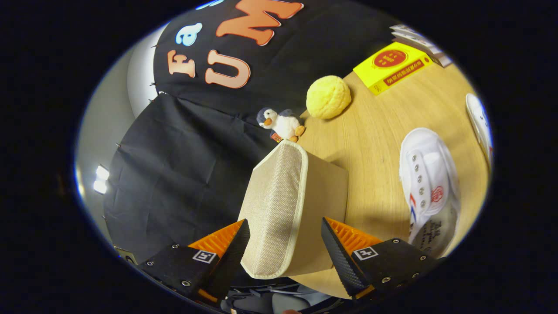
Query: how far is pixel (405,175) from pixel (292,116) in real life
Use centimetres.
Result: 53.9
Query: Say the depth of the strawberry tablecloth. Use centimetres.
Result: strawberry tablecloth not found
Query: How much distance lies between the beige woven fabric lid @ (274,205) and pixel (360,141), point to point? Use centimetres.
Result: 27.1
